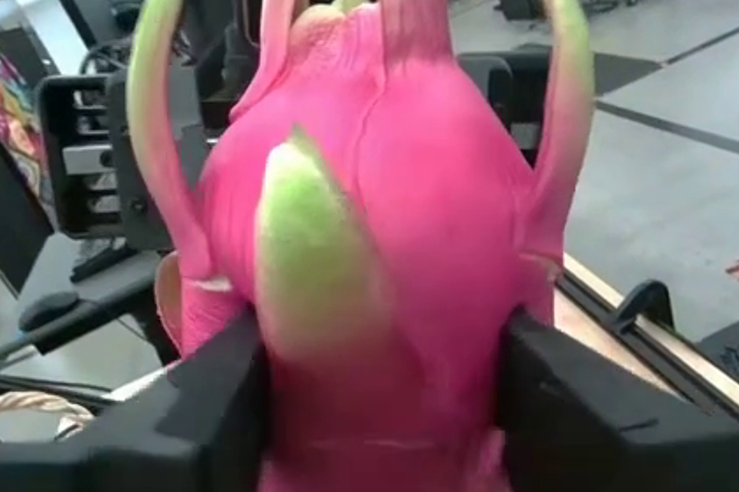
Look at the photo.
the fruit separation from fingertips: 3.3 centimetres
